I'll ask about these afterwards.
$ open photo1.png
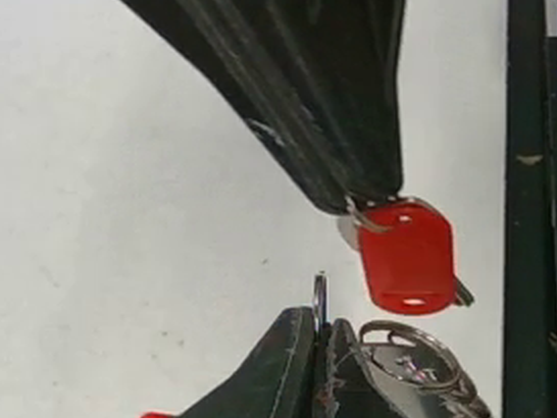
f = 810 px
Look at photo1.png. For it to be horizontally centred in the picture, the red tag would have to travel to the left.
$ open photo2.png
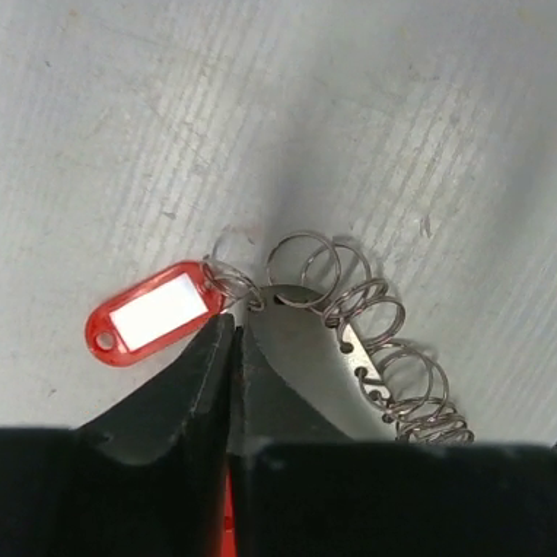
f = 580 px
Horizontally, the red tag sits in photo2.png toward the left.
